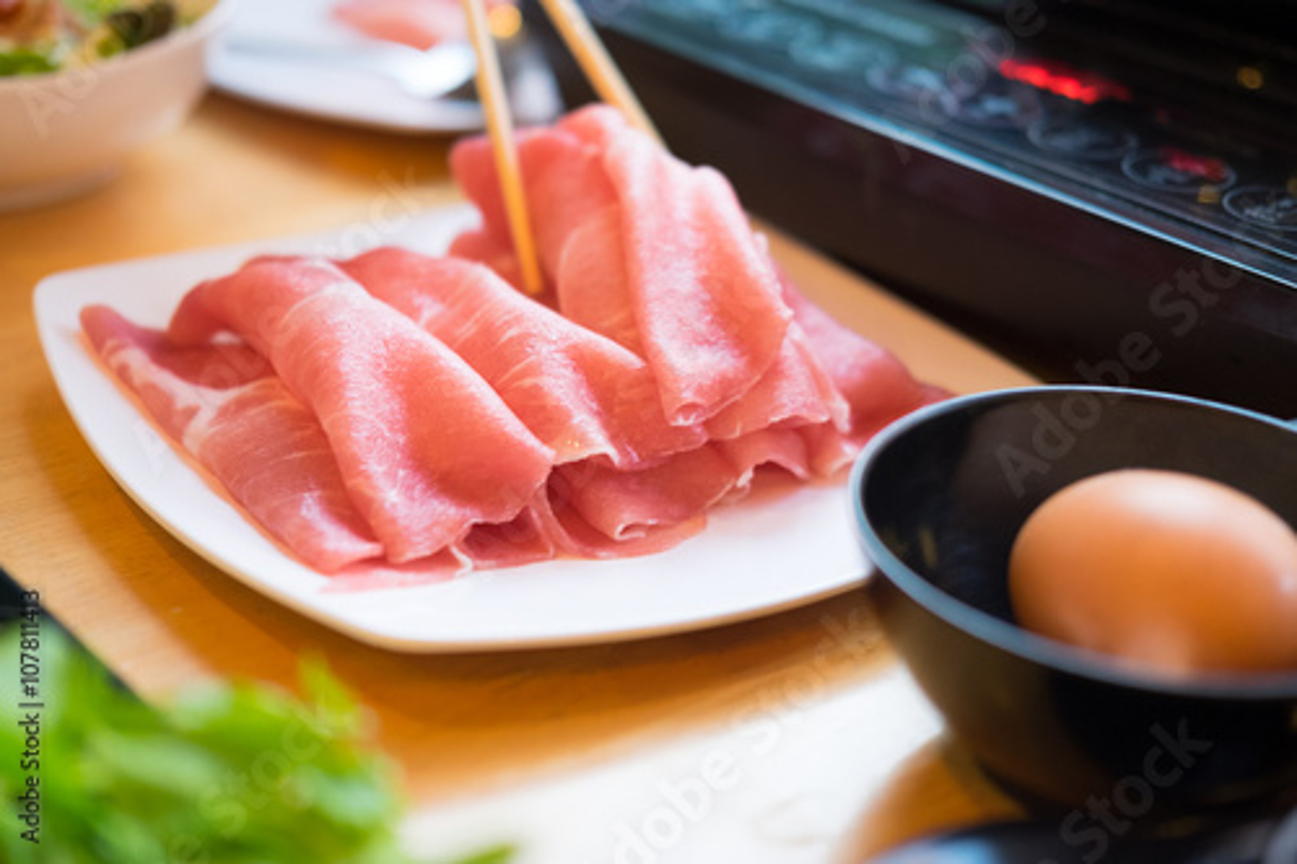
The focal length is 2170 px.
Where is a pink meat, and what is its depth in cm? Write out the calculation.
Pixel: (380, 400)
Opposite edges: (234, 273), (512, 517)
Span in pixels = sqrt((512 - 234)^2 + (517 - 273)^2) = 370 px
True span: about 9.2 cm
Depth = focal length * true span / span in pixels = 2170 * 9.2 / 370 = 54.0 cm
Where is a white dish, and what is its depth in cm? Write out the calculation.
Pixel: (478, 603)
Opposite edges: (66, 400), (859, 579)
Span in pixels = sqrt((859 - 66)^2 + (579 - 400)^2) = 813 px
True span: about 19.8 cm
Depth = focal length * true span / span in pixels = 2170 * 19.8 / 813 = 52.8 cm
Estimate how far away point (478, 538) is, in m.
0.534
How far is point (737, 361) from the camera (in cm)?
55.5
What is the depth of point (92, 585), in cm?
53.1
